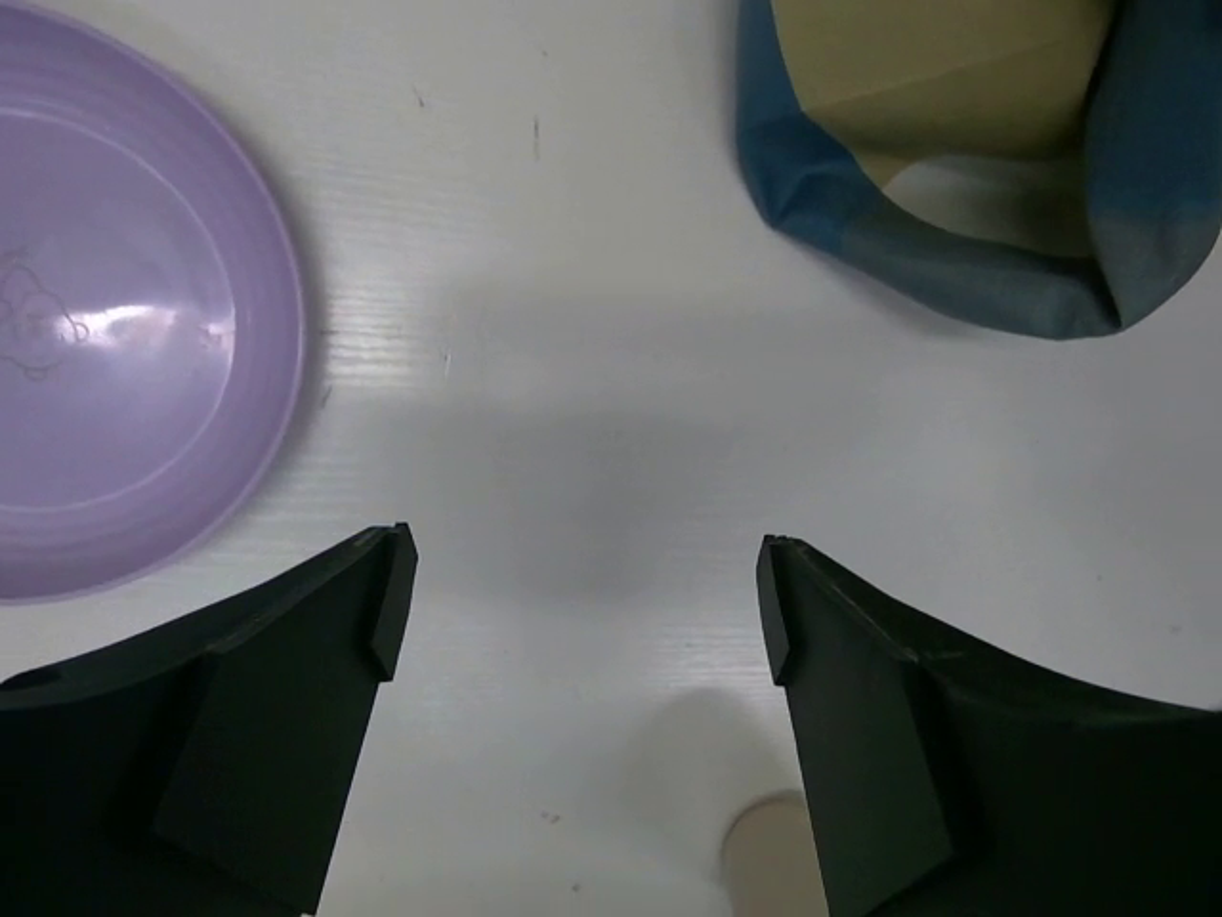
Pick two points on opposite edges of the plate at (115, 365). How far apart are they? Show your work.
Real size ≈ 17.6 cm
Opposite edges: (153, 63), (153, 566)
Size in the image = 566 - 63 = 503 px
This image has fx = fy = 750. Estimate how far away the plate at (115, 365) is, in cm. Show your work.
Depth = focal length * real size / size in the image = 750 * 17.6 / 503 = 26.2 cm
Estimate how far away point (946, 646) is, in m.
0.09
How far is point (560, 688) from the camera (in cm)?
33.4
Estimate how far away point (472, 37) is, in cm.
28.4
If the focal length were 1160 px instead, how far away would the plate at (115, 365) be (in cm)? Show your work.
Depth = focal length * real size / size in the image = 1160 * 17.6 / 503 = 40.6 cm
